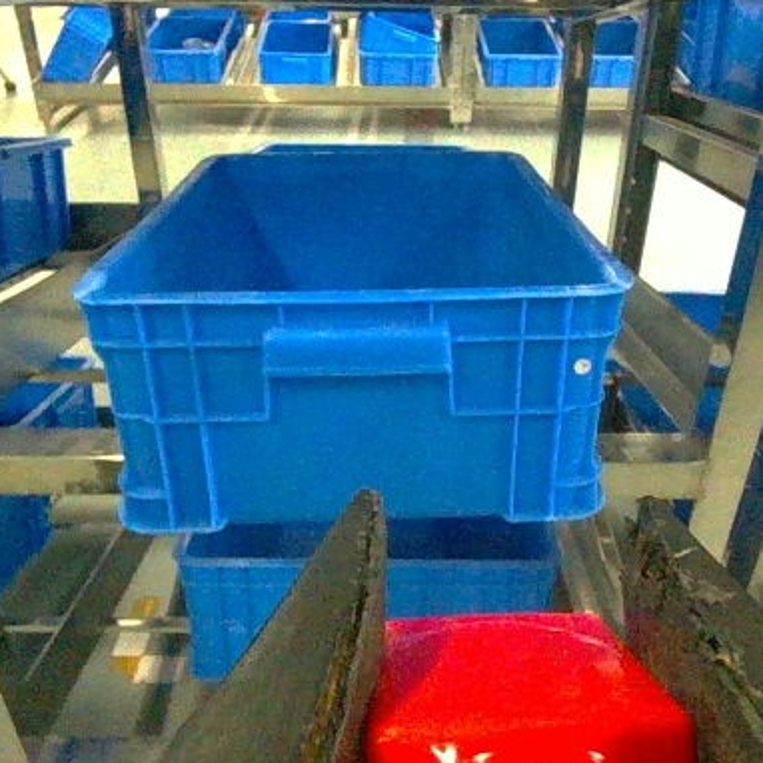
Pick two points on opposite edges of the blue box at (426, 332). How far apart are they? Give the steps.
True size: about 30.2 cm
Opposite edges: (92, 343), (617, 327)
Apparent size = sqrt((617 - 92)^2 + (343 - 327)^2) = 525 px
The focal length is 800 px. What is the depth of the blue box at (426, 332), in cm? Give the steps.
Depth = focal length * true size / apparent size = 800 * 30.2 / 525 = 46.0 cm
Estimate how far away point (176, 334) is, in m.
0.45
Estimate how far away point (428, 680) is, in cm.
8.1
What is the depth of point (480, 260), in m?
0.84
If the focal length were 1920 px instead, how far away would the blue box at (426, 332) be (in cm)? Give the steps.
Depth = focal length * true size / apparent size = 1920 * 30.2 / 525 = 110.4 cm
